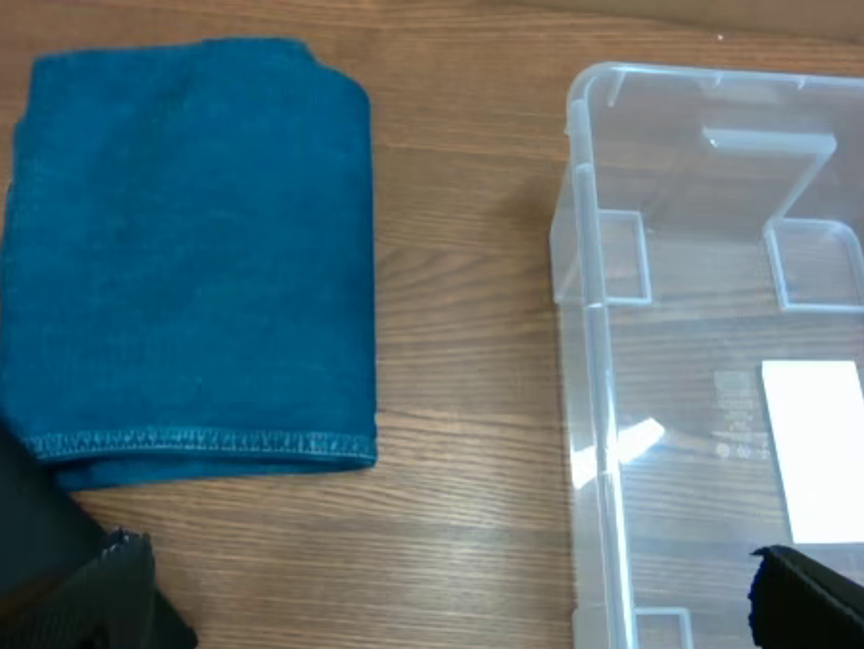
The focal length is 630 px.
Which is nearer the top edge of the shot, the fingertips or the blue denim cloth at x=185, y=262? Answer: the blue denim cloth at x=185, y=262
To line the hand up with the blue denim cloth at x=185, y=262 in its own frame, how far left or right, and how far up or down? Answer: left by 6.2 in, then down by 1.8 in
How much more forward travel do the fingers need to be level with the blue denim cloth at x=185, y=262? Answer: ~11.2 in
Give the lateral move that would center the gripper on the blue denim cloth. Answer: left by 6.2 in
